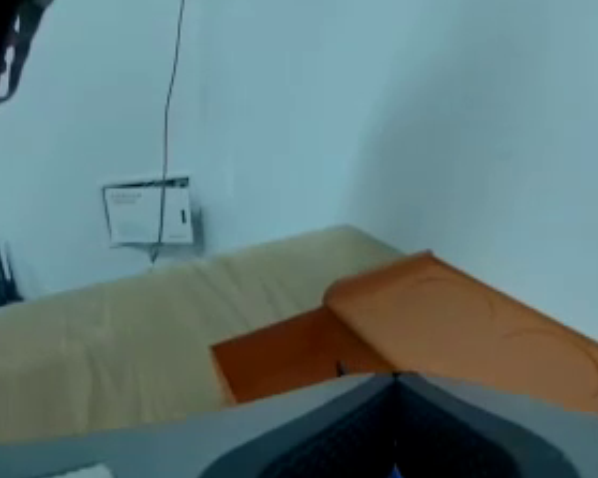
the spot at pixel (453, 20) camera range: 32.7cm
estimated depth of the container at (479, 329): 21.9cm
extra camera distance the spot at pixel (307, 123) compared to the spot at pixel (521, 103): 36.5cm
